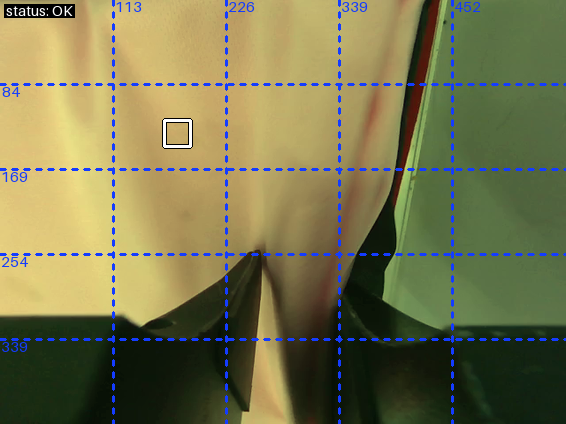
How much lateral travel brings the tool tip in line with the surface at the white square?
0.048 m to the left
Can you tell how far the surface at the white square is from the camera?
0.151 m
